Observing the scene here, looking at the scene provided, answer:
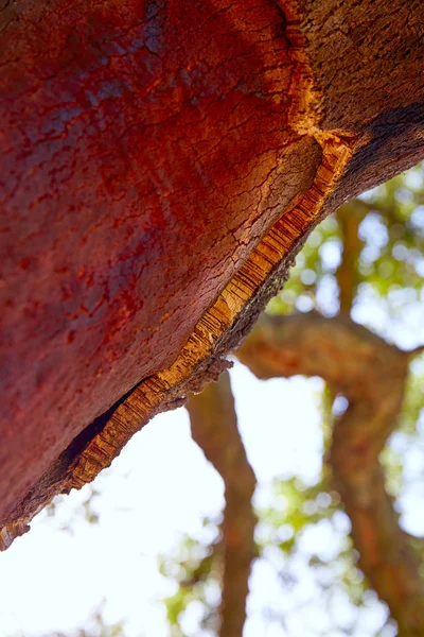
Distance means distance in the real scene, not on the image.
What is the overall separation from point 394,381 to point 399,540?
1.11 meters

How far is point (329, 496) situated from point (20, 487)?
606 cm

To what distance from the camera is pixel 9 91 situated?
37.5 inches

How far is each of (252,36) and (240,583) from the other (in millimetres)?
3941

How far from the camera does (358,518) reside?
438 cm

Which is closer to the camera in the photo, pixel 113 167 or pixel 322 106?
pixel 113 167

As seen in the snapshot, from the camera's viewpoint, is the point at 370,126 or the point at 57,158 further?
the point at 370,126

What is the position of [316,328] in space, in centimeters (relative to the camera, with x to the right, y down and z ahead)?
(77, 7, 459)

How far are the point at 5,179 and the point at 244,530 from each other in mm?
3908

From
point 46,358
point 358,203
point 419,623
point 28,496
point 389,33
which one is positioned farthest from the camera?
point 358,203

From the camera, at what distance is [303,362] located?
458cm

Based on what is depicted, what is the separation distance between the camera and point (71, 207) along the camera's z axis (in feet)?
3.20

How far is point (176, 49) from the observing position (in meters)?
1.12

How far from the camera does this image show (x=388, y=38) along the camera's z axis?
1200mm

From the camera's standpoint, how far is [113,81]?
105 centimetres

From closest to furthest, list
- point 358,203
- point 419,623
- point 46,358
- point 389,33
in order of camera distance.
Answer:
point 46,358 < point 389,33 < point 419,623 < point 358,203

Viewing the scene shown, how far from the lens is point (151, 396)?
1.54 metres

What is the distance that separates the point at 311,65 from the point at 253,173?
0.23m

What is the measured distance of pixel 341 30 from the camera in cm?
115

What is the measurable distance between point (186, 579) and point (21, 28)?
6.17 m

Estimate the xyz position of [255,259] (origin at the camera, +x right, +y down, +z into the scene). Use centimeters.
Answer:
(11, -14, 153)

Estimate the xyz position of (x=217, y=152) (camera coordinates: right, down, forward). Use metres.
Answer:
(0.01, -0.32, 1.19)

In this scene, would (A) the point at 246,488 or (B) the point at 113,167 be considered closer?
(B) the point at 113,167
